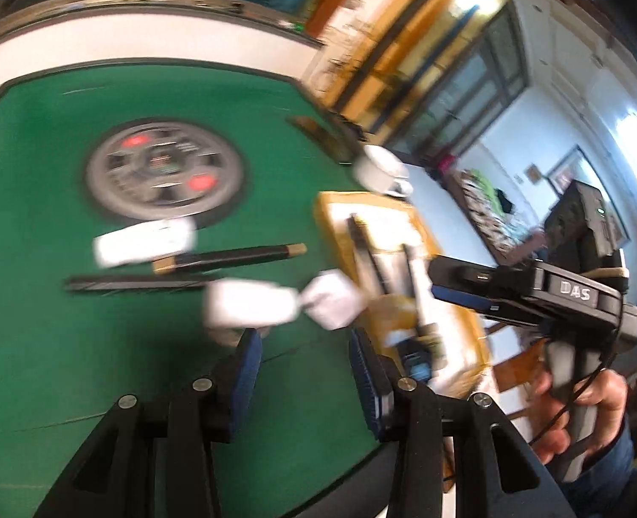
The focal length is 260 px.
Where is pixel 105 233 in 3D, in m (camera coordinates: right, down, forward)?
(-0.204, -0.027, 0.190)

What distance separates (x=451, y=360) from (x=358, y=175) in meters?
0.34

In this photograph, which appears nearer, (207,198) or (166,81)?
(207,198)

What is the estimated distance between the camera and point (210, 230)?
0.26 m

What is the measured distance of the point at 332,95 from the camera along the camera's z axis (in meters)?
1.54

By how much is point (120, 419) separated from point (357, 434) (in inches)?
9.01

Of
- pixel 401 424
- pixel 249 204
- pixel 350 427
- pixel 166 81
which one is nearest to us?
pixel 401 424

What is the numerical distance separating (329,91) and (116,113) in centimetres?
161.3

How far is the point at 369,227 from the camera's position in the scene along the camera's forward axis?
0.37 meters

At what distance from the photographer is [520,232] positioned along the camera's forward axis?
127.91 inches

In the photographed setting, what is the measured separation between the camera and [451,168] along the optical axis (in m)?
3.69

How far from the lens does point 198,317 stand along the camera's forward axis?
0.670 feet

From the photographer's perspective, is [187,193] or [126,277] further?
[187,193]

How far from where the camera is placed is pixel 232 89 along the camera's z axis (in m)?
0.47

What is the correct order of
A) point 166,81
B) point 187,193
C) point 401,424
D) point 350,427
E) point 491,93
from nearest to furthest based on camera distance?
point 401,424
point 350,427
point 187,193
point 166,81
point 491,93

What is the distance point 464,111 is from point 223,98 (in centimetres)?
360.3

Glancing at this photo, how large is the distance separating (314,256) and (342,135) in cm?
38.9

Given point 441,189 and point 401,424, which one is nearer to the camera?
point 401,424

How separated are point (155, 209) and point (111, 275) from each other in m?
0.09

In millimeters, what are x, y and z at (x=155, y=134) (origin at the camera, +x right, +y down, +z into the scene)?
(-226, -178, 288)

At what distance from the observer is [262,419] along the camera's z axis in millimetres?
183

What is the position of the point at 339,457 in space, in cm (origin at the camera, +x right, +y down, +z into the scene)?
(2.2, 18.3, 19.2)

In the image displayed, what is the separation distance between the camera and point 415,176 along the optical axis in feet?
10.29
